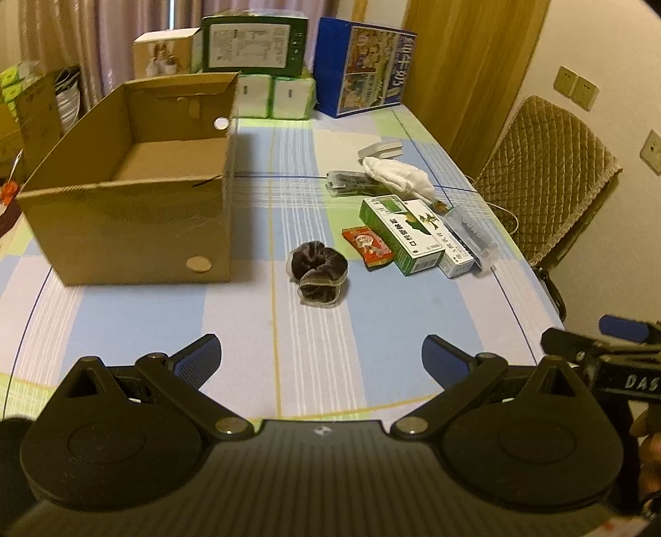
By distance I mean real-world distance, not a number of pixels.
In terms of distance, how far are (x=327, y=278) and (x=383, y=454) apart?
0.245m

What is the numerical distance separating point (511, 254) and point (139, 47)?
2.630 ft

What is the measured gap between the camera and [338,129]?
1.990 feet

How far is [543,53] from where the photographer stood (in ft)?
2.147

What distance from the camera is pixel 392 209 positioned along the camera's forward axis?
39.6cm

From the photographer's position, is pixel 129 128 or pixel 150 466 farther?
pixel 129 128

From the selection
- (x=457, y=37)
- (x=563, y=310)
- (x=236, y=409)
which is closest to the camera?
(x=236, y=409)

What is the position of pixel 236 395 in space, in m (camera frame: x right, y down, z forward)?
(-0.073, 0.113, 0.239)

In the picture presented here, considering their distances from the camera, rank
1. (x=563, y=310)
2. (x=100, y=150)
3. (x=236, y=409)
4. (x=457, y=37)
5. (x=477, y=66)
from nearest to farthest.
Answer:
(x=236, y=409)
(x=100, y=150)
(x=563, y=310)
(x=457, y=37)
(x=477, y=66)

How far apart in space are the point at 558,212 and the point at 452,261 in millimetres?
626

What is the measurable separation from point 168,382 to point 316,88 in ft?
2.295

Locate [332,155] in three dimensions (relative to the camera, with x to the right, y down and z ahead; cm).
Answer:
(1.7, -18.9, 52.7)

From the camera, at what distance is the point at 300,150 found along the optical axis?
522 millimetres

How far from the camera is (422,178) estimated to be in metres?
0.421

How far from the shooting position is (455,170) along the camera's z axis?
57.6cm

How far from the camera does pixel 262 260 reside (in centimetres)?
34.5

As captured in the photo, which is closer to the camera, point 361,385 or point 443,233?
point 361,385

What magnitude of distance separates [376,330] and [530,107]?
3.090 ft

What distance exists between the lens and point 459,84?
799 mm

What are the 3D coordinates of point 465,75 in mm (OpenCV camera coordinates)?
(454, -595, 774)

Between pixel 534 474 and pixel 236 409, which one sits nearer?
pixel 534 474

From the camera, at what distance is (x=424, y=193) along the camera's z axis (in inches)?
16.86

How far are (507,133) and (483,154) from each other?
18.8 cm
